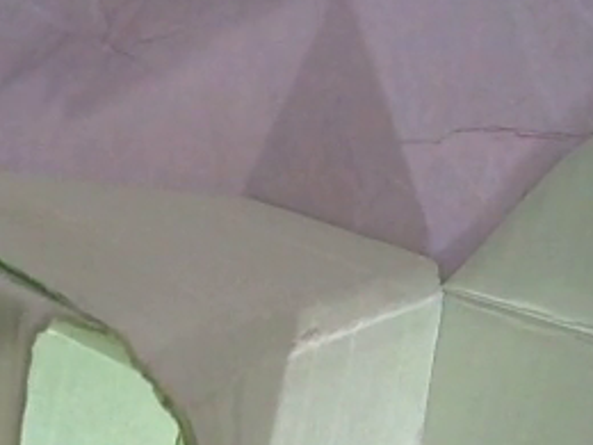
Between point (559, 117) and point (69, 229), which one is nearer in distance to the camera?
point (69, 229)

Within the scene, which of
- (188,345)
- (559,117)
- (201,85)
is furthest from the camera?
(201,85)

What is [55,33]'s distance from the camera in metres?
0.19

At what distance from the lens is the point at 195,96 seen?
0.18m

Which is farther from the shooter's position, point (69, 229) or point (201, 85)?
point (201, 85)

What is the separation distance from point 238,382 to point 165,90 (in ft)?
0.36

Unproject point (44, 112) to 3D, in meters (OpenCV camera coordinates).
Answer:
(-0.054, -0.023, 0.191)

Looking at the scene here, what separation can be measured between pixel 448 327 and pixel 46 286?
4.00 inches

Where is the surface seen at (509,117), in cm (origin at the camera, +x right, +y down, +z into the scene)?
(3.5, -1.7, 15.8)

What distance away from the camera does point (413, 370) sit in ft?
0.49

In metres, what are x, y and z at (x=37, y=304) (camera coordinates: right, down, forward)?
(-0.020, 0.006, 0.067)

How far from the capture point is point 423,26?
16.4cm

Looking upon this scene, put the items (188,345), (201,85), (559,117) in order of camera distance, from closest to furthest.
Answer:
1. (188,345)
2. (559,117)
3. (201,85)

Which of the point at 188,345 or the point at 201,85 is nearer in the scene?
the point at 188,345

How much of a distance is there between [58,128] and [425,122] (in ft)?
0.26

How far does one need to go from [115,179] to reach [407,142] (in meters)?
0.06

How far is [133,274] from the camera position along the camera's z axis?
82 millimetres

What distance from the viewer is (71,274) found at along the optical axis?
0.245ft

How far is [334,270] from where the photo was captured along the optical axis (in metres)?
0.12

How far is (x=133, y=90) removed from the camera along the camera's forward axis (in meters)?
0.18

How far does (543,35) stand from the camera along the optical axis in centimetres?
15.7

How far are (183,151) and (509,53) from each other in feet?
0.21

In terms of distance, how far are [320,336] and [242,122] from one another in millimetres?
81
